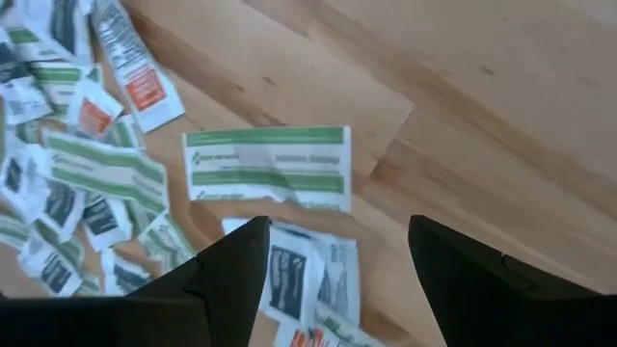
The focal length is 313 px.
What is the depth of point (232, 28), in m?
0.129
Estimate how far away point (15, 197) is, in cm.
22.9
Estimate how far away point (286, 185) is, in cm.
14.1
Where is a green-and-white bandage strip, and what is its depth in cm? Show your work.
Position in the image: (268, 166)
Opposite edges: (266, 128), (266, 197)
Size in the image = 197 - 128 = 69 px
Actual size: about 3.3 cm
Distance = focal length * actual size / size in the image = 313 * 3.3 / 69 = 15.0 cm
